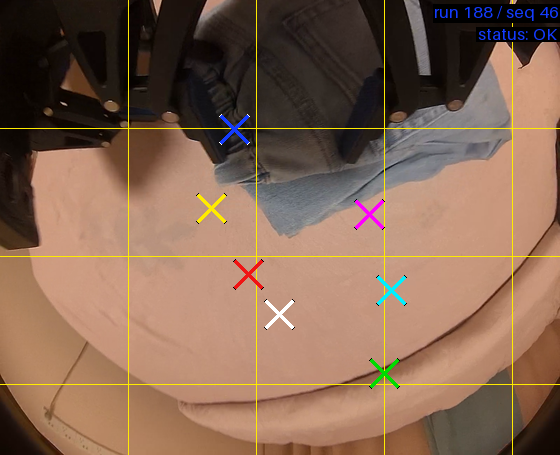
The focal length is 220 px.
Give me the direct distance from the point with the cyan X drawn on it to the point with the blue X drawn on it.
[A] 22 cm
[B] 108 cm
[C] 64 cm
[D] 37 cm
A

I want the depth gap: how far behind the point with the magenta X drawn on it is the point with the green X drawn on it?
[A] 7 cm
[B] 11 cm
B

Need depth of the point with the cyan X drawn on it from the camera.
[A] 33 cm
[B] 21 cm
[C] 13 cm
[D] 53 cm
B

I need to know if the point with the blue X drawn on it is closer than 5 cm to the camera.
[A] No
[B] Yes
A

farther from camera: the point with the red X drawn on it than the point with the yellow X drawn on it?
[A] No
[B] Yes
B

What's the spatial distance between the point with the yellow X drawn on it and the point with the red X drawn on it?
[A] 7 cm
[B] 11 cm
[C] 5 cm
A

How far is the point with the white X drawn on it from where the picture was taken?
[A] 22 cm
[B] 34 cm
A

